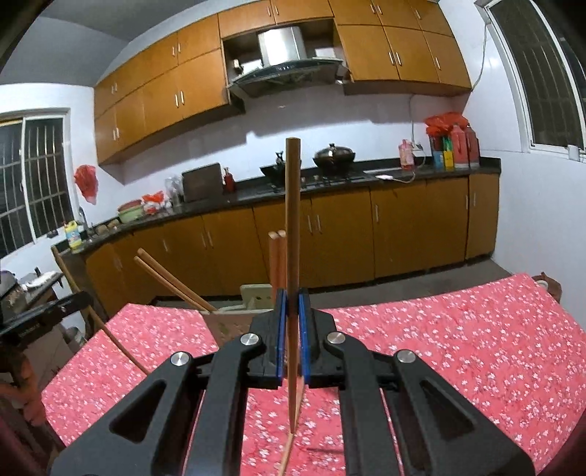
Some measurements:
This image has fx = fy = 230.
Q: Which object lies further away from the lens, the spot at pixel [368, 398] or the upright chopstick @ [293, 220]?
[a] the upright chopstick @ [293, 220] [b] the spot at pixel [368, 398]
A: [a] the upright chopstick @ [293, 220]
Q: The holder @ [256, 293] from the upright chopstick @ [293, 220], distance?
[a] 0.25m [b] 0.16m
A: [a] 0.25m
Q: Can you tell me which is farther away, the spot at pixel [341, 258] or the holder @ [256, 293]?
[a] the holder @ [256, 293] [b] the spot at pixel [341, 258]
A: [b] the spot at pixel [341, 258]
Q: Between the spot at pixel [341, 258] and the spot at pixel [167, 142], what's the distance?
[a] 1.95m [b] 5.42m [c] 3.25m
A: [a] 1.95m
Q: How far away from the viewer does the spot at pixel [318, 320] sit?
[a] 0.04m [b] 0.09m
A: [b] 0.09m
Q: distance from camera to the spot at pixel [445, 264]?
[a] 1.43m [b] 0.67m
A: [a] 1.43m
